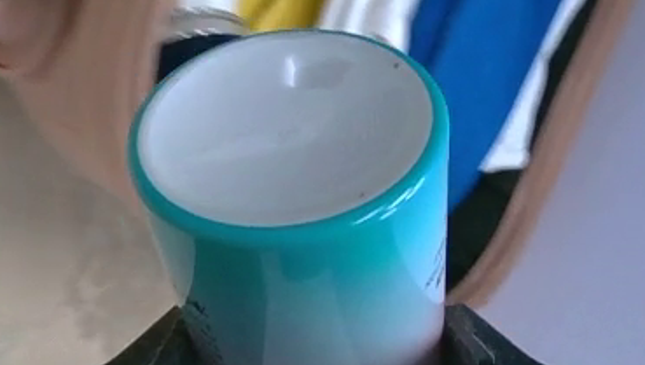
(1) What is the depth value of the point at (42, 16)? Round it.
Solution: roughly 0.26 m
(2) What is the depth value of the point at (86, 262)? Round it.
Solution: roughly 0.40 m
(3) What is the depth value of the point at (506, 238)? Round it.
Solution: roughly 0.54 m
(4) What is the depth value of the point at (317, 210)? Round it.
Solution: roughly 0.08 m
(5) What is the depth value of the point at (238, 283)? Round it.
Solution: roughly 0.08 m
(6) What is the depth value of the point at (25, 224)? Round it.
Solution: roughly 0.36 m
